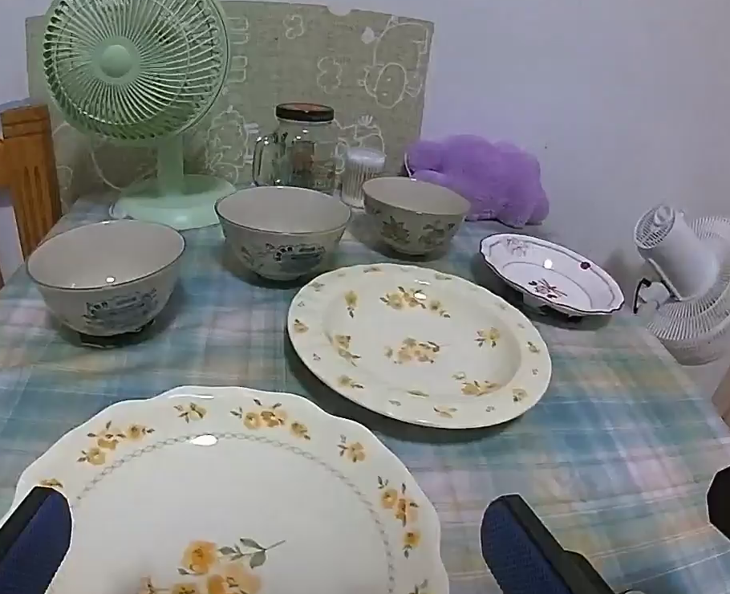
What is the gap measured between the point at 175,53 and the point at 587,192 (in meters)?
0.714

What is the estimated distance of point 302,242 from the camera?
41.0 centimetres

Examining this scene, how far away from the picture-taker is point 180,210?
553 mm

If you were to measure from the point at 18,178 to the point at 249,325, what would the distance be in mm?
496

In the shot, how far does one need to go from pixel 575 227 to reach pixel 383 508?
30.30 inches

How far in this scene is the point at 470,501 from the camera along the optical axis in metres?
0.274

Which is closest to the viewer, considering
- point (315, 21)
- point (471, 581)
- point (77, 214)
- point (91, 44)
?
point (471, 581)

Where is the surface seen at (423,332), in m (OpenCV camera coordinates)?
(0.050, 0.029, 0.412)

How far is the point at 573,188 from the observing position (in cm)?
81.5

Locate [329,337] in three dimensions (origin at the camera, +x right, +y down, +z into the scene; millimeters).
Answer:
(-26, 29, 357)

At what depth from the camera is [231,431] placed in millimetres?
268

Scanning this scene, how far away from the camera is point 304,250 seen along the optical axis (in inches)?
16.43

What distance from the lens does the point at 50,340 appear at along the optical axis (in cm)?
33.6

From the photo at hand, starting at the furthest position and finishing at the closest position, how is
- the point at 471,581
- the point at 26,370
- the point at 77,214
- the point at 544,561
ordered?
the point at 77,214
the point at 26,370
the point at 471,581
the point at 544,561

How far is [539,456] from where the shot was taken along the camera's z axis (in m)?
0.315

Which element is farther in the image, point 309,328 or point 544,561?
point 309,328

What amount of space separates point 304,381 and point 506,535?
262 mm

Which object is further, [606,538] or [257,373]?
[257,373]

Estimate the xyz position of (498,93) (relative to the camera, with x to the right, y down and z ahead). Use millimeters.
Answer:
(219, -318, 712)

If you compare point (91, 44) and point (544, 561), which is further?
point (91, 44)

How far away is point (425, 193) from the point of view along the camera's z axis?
589 millimetres

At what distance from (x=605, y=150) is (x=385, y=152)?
1.344ft

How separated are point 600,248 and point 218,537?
889 mm
